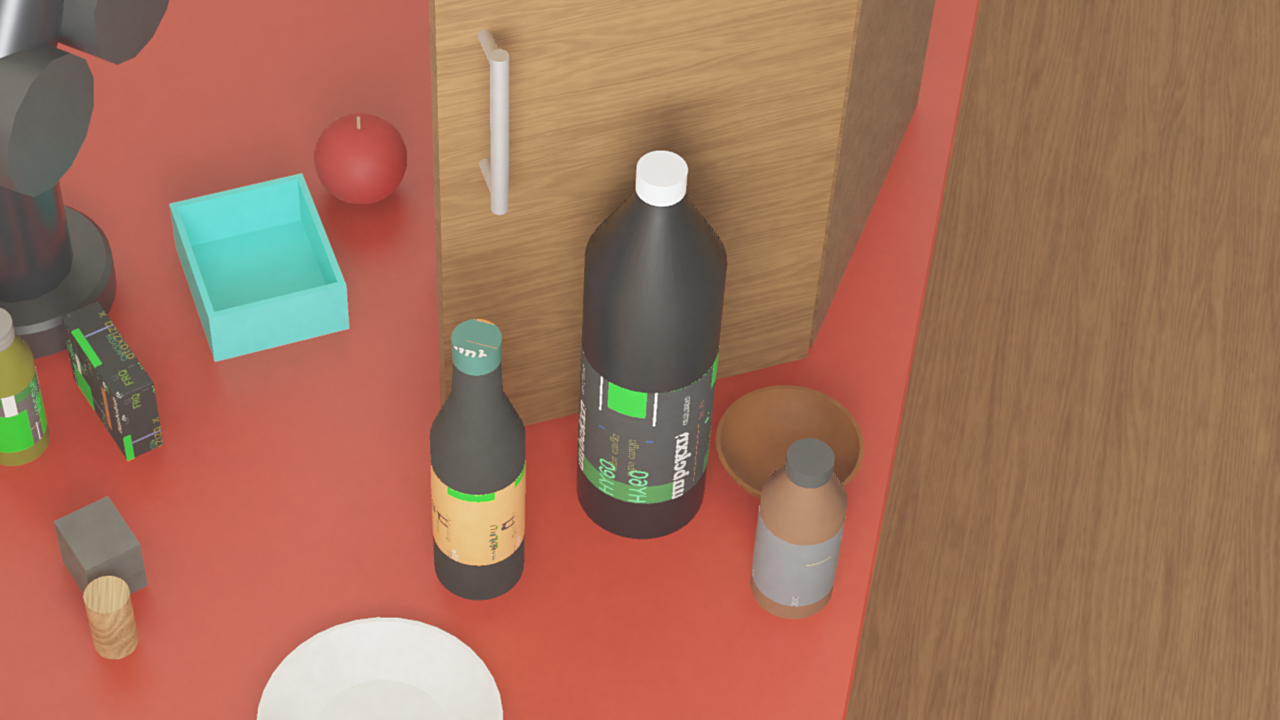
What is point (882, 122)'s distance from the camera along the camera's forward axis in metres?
1.835

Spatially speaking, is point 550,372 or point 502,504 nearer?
point 502,504

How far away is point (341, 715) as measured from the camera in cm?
161.3

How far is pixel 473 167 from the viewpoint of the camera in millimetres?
1559

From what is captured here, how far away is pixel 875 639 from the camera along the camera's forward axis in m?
2.649

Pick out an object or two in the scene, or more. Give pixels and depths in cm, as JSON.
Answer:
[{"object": "bottle", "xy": [478, 472], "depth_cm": 157.3}, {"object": "bowl", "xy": [780, 423], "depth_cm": 177.5}]

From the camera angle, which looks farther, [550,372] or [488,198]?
[550,372]

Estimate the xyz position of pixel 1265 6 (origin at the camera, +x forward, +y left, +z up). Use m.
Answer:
(3.312, -0.813, 0.459)

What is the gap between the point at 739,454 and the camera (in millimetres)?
1756

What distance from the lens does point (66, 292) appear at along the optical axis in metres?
1.790

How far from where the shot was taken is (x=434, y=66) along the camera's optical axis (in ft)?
4.895

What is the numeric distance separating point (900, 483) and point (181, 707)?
1.303 metres

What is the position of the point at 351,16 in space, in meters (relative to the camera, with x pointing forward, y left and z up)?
(2.037, 0.231, 0.275)

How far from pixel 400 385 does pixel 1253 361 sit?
4.664 ft

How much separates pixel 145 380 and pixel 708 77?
436 millimetres

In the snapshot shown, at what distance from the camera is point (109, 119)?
1951 mm

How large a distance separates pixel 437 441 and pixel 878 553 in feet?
3.982

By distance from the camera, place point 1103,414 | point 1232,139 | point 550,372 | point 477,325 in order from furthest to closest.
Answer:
point 1232,139 → point 1103,414 → point 550,372 → point 477,325
